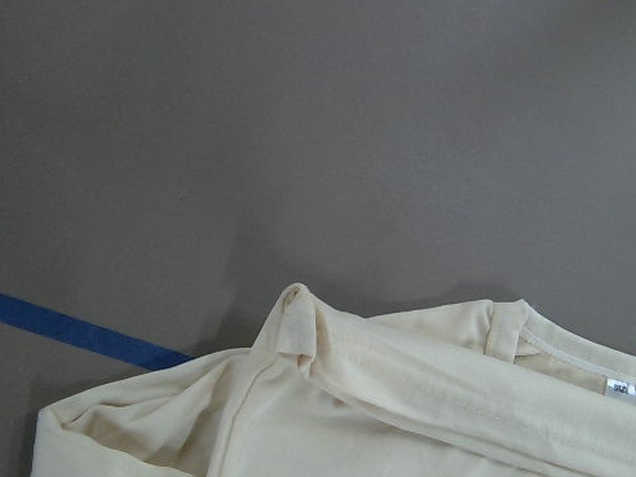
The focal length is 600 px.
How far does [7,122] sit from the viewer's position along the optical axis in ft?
0.77

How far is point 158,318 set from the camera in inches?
9.60

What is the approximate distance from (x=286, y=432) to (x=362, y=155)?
0.13 metres

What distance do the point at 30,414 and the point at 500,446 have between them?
207 millimetres

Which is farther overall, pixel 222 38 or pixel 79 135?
pixel 222 38

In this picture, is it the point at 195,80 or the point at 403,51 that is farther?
the point at 403,51

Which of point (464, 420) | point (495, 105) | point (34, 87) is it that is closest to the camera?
point (34, 87)

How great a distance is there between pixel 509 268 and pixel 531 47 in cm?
12.0

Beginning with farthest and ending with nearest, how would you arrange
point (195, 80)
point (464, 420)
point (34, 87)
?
point (464, 420) > point (195, 80) > point (34, 87)

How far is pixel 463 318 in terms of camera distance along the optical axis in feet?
0.94

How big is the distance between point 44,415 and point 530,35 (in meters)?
0.29

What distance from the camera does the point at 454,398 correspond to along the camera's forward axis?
0.28m

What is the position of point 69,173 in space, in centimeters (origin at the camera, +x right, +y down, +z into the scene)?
(-9.6, -2.5, 23.9)

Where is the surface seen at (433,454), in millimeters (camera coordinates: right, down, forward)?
(54, 100, 274)

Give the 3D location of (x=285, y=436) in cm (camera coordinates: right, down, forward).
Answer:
(-1.4, 8.4, 25.3)

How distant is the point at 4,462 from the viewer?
0.729 ft

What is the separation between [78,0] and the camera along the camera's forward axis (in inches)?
9.70

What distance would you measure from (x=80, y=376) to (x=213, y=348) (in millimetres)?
51

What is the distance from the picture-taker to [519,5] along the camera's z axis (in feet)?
1.05

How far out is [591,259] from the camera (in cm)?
31.9

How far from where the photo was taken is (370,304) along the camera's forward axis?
0.904ft

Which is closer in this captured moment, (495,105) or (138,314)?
(138,314)
